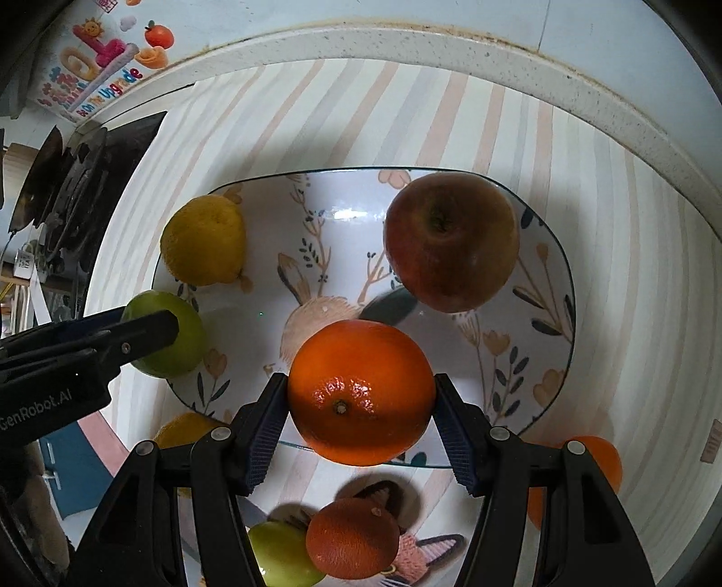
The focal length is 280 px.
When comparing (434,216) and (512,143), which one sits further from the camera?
(512,143)

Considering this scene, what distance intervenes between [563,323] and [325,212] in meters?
0.15

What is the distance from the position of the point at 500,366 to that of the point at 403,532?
0.13 metres

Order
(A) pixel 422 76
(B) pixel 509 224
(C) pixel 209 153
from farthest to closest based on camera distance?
1. (C) pixel 209 153
2. (A) pixel 422 76
3. (B) pixel 509 224

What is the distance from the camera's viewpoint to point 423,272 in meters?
0.10

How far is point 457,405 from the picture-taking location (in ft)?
0.29

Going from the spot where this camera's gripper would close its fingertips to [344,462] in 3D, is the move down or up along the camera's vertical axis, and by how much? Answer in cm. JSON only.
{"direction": "down", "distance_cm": 2.4}

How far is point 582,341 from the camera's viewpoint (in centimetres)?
13.4

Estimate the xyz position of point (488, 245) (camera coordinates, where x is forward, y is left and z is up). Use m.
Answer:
(0.094, -0.048, 0.023)

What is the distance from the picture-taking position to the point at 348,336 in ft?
0.33

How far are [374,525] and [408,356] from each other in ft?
0.32

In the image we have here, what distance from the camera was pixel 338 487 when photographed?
0.15 meters

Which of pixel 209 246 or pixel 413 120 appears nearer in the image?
pixel 209 246

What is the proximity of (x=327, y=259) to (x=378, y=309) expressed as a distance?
4.3cm

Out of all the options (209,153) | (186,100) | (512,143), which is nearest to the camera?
(512,143)

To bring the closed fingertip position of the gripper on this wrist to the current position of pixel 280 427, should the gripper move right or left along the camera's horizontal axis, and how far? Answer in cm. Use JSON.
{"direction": "left", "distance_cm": 3.1}

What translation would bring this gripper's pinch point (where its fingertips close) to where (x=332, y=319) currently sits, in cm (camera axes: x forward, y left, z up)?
(3.2, 1.6, 2.9)

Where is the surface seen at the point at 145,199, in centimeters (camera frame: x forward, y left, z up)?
(23.2, 24.4, 12.3)

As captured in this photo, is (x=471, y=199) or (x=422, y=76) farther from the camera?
(x=422, y=76)

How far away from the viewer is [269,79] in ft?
0.71

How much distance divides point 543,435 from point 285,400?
0.15 meters

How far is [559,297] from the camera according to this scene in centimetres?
11.9

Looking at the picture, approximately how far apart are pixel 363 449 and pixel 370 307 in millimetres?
84

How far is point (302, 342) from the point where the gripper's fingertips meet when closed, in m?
0.05

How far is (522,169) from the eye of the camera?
0.508 feet

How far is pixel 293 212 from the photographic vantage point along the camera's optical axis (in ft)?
0.56

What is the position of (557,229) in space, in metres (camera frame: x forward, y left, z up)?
(0.146, -0.132, 0.051)
